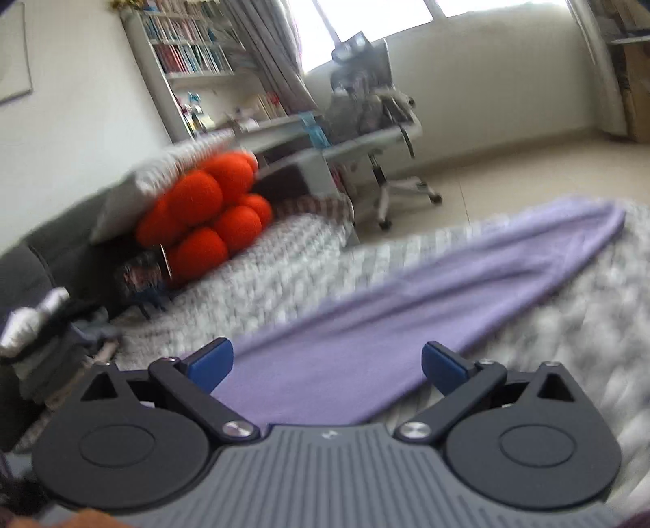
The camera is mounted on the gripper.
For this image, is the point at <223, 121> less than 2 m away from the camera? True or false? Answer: True.
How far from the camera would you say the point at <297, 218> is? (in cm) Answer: I'd say 78.9 cm.
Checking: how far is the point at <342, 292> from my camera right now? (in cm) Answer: Roughly 31.1 cm.
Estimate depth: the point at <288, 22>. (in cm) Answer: The point at <288, 22> sits about 164.1 cm away.
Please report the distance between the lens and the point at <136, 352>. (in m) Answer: The depth is 0.461 m.
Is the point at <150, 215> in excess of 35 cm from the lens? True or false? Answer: True.
